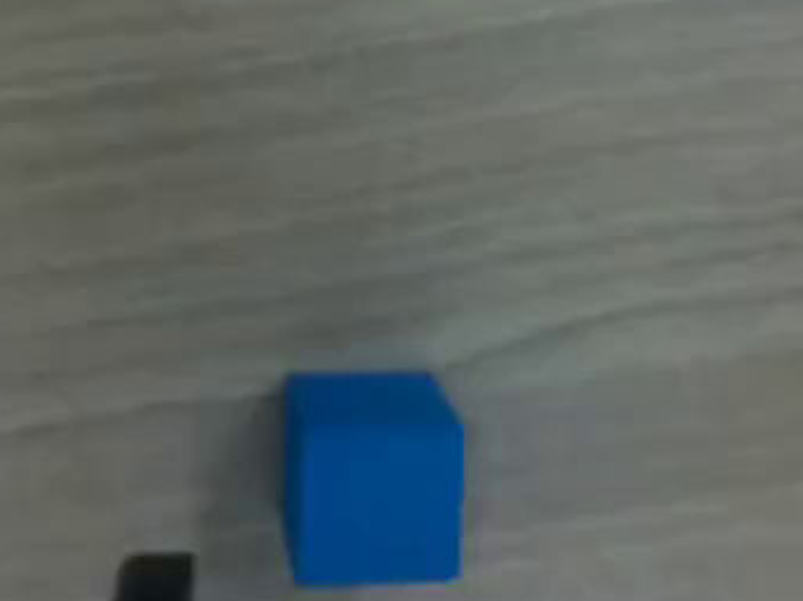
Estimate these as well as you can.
<question>need width of the blue cube at [373, 496]
Tell me briefly.</question>
<answer>Approximately 2.8 centimetres.</answer>
<question>What's the camera depth reading for the blue cube at [373, 496]? Tell me briefly.</question>
<answer>The camera is 22.1 centimetres from the blue cube at [373, 496].</answer>
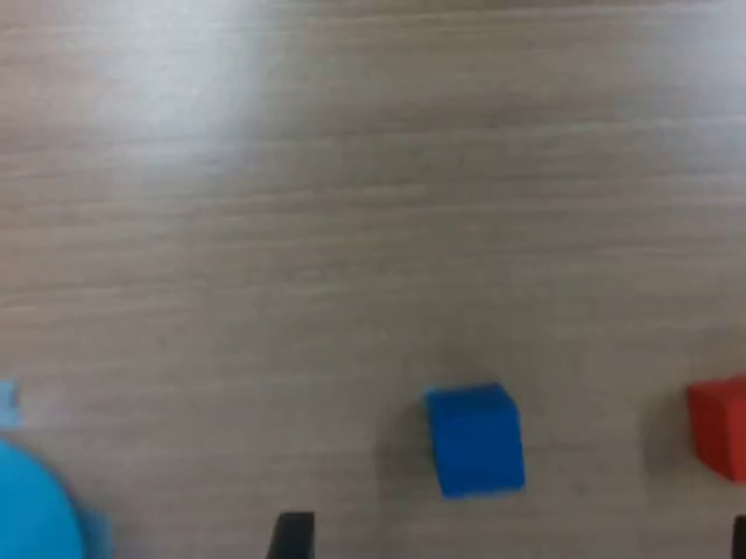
<question>What's the camera depth reading for the blue cube at [474, 422]? Tell me briefly.</question>
<answer>The camera is 21.2 centimetres from the blue cube at [474, 422].</answer>
